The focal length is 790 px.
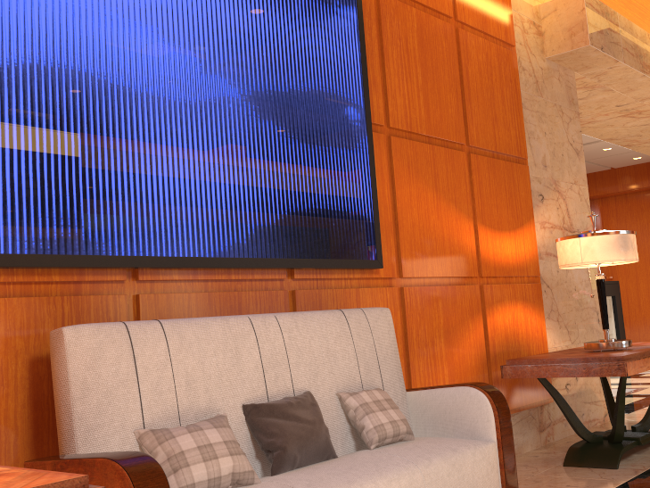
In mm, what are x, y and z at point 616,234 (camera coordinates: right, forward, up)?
(1628, 4333, 54)

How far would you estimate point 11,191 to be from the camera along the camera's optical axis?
2517 mm

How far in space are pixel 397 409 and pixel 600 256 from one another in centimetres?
180

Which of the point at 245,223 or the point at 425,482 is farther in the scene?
the point at 245,223

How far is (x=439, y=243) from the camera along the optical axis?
436 centimetres

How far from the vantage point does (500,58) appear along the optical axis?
205 inches

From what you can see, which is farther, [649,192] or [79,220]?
[649,192]

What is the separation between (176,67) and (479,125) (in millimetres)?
2367

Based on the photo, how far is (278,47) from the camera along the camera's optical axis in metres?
3.51

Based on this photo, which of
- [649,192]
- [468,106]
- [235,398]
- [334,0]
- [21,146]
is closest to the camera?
[21,146]

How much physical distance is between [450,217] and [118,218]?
2.22 metres

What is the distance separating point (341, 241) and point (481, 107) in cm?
175

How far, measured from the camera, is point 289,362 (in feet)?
9.79

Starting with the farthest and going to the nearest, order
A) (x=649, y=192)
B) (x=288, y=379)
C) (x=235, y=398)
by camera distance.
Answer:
1. (x=649, y=192)
2. (x=288, y=379)
3. (x=235, y=398)

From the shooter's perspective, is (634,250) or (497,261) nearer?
(634,250)

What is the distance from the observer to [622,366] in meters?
3.93

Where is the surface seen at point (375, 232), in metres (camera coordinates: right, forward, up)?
(0.25, 3.86, 0.06)

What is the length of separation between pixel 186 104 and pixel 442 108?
194cm

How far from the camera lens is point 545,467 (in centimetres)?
439

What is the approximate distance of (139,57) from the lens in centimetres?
294

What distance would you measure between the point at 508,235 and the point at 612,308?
5.82 metres

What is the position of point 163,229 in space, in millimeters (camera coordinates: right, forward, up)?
(-589, 2929, 53)

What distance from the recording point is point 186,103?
3.08 m
